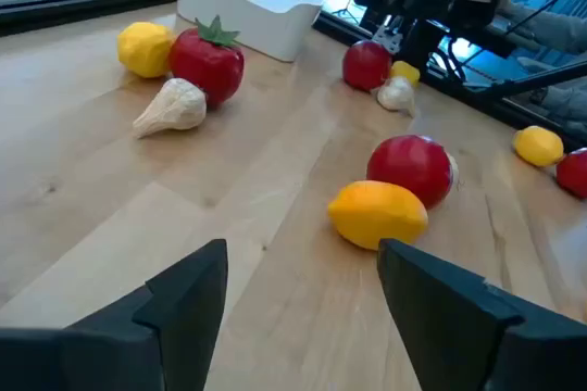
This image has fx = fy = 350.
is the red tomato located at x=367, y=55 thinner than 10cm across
Yes.
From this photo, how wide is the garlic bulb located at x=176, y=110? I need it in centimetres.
4.8cm.
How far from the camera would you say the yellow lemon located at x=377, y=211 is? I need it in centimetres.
24.1cm.
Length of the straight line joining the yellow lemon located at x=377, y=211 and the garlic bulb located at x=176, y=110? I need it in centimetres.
17.0cm.
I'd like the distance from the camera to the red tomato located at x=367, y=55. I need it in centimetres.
48.2cm.
